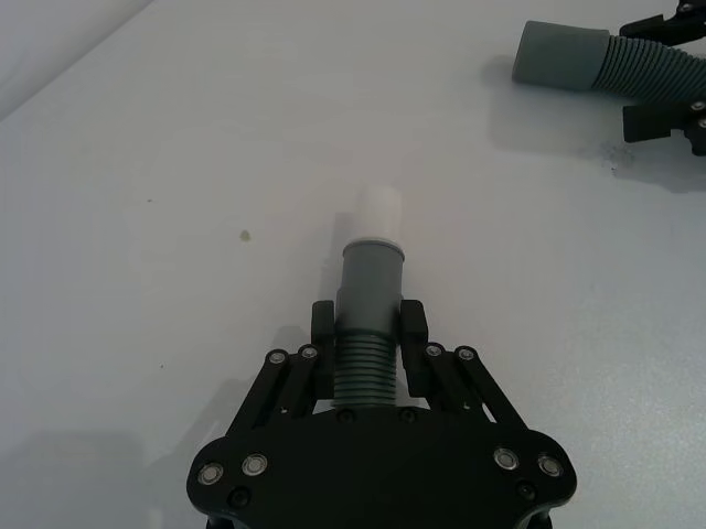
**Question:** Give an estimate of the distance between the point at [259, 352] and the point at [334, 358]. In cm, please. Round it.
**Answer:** 4 centimeters

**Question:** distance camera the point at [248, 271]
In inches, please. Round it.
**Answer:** 8 inches

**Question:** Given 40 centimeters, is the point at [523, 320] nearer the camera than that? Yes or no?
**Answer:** yes

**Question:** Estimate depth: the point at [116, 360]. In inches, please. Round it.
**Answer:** 8 inches

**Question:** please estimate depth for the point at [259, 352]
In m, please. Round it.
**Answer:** 0.19 meters

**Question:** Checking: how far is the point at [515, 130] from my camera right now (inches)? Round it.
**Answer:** 9 inches

